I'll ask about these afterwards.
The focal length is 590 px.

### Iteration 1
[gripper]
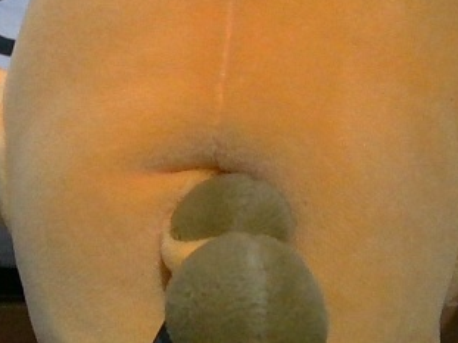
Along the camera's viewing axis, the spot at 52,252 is 10 cm out.
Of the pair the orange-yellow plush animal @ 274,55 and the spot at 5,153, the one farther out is the spot at 5,153.
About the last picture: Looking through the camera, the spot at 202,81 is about 9 cm away.

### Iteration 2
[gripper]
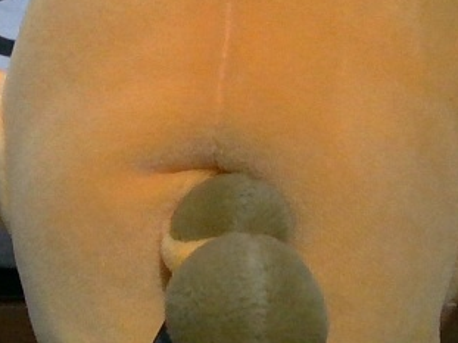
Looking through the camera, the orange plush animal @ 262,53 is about 10 cm away.
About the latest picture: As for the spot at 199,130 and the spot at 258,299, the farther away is the spot at 199,130.

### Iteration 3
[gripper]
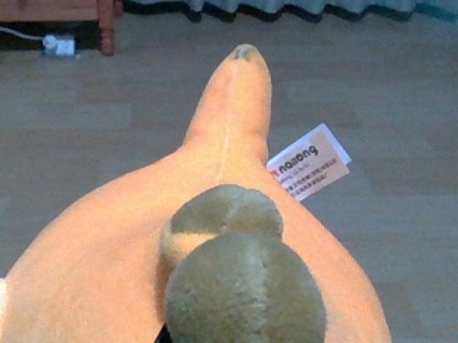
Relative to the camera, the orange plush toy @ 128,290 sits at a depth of 10 cm.
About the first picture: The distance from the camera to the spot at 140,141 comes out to 9 cm.
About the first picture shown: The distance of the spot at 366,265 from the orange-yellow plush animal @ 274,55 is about 4 cm.
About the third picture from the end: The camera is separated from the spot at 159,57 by 10 cm.
